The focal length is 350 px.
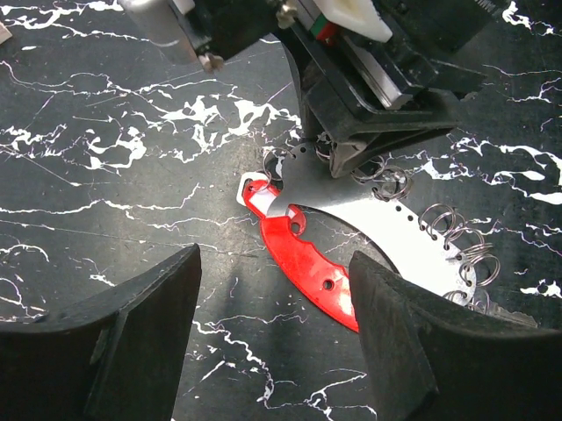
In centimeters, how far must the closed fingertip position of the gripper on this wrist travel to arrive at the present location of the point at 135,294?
6.7

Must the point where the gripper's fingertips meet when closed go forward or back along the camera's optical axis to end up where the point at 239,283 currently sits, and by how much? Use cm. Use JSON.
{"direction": "forward", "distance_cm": 7.4}

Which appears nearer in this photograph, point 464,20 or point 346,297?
point 464,20

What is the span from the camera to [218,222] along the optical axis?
0.231 metres

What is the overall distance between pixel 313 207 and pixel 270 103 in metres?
0.082

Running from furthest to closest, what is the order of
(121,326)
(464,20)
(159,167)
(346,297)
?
(159,167)
(346,297)
(464,20)
(121,326)

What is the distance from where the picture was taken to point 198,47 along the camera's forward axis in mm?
79

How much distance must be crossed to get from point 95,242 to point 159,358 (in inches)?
6.10

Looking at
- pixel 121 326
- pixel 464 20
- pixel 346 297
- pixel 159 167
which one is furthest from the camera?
pixel 159 167

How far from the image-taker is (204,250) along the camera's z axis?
22.7 cm

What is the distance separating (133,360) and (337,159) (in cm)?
14.7

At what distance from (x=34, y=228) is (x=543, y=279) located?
0.342 m

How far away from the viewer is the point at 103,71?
0.252 m

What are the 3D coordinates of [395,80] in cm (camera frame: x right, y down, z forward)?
(3.6, -3.9, 10.2)

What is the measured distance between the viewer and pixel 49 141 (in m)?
0.241

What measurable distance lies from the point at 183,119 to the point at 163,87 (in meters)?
0.030

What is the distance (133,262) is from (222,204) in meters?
0.069

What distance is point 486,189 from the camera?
0.237 m

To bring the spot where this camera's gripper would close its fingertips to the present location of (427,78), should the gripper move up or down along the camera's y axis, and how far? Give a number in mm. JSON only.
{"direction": "up", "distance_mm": 59}

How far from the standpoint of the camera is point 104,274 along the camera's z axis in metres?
0.224

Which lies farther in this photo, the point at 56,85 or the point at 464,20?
the point at 56,85

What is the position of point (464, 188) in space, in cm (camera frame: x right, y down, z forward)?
(13.2, -1.7, 23.7)

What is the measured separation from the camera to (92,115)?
24.5cm

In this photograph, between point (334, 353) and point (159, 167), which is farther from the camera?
point (159, 167)

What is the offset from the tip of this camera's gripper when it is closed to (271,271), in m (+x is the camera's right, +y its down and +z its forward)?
(0.000, 0.019, 0.076)

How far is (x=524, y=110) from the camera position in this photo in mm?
248

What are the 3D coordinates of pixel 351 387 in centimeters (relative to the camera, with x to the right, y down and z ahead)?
(4.8, 10.8, 21.2)
